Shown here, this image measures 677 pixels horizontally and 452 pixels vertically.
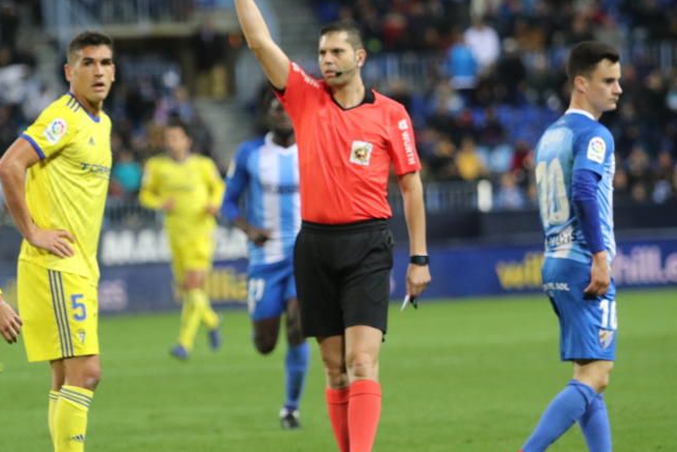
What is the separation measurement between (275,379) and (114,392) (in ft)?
7.33

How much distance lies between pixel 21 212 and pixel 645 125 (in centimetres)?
4791

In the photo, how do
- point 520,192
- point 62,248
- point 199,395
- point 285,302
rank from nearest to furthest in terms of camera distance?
point 62,248 < point 285,302 < point 199,395 < point 520,192

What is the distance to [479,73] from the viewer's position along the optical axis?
67685mm

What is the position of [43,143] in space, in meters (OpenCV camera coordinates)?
(-1.50, -0.42, 18.00)

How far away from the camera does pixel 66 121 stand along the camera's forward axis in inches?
716

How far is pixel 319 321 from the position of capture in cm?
1897

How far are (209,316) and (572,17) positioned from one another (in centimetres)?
3084

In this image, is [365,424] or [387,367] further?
[387,367]

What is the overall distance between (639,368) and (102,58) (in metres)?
15.7

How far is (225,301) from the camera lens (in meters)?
54.7

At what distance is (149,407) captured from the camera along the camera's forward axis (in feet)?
98.6

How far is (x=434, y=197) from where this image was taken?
199ft

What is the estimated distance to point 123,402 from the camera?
102 feet

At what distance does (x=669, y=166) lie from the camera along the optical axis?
6233 centimetres

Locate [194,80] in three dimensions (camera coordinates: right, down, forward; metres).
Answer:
(-2.98, -3.02, 73.50)

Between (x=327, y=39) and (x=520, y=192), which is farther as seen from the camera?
(x=520, y=192)

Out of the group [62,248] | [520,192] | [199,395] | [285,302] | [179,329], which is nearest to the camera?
[62,248]

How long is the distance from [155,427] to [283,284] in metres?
1.52

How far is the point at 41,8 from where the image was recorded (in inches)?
2780

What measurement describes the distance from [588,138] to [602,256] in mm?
642

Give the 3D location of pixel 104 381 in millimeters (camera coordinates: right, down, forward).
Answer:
(-2289, 1516, 34653)
